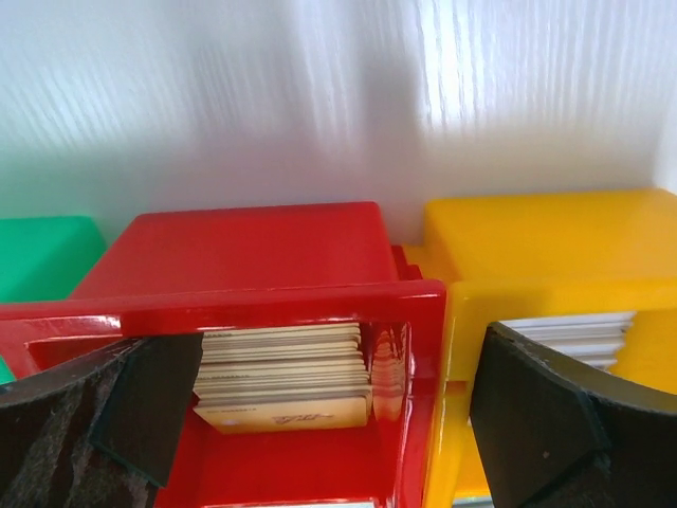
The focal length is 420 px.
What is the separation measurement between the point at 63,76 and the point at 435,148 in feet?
0.458

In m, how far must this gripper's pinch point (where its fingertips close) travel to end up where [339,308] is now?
0.049

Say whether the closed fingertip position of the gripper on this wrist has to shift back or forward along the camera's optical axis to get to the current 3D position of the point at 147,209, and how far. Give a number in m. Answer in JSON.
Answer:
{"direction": "forward", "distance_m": 0.026}

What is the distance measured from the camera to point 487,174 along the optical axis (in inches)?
6.67

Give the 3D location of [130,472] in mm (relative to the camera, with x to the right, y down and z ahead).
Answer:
(-48, 50, 95)

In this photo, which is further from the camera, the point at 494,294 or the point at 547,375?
the point at 494,294

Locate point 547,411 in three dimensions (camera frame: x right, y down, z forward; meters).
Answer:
(0.043, 0.031, 0.084)

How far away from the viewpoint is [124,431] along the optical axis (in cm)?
9.1

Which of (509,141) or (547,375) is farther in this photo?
(509,141)

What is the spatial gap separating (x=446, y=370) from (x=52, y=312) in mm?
105

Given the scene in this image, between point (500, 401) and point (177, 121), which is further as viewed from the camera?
point (177, 121)

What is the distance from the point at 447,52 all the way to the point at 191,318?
0.405 ft

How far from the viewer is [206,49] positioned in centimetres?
14.4

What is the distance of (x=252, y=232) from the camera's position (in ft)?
0.509

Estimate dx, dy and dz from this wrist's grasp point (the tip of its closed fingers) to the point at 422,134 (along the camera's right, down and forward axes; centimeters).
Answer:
(3.6, -6.8, 1.2)

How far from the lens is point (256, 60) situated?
14.6 centimetres

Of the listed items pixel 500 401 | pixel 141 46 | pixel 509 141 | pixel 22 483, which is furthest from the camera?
pixel 509 141

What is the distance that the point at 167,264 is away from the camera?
138 mm

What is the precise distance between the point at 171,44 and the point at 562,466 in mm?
165

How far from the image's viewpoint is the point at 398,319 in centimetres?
10.3

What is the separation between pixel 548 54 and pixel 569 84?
1.4 cm

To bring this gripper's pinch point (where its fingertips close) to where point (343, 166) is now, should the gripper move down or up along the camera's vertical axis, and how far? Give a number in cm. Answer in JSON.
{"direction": "up", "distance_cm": 5.7}

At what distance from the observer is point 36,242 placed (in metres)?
0.157

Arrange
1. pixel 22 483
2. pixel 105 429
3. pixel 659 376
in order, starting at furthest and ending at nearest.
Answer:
pixel 659 376 → pixel 105 429 → pixel 22 483

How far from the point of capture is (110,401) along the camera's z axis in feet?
0.280

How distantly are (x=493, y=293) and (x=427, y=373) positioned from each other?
2.9cm

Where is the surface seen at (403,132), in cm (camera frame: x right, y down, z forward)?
(2.5, -4.8, 16.0)
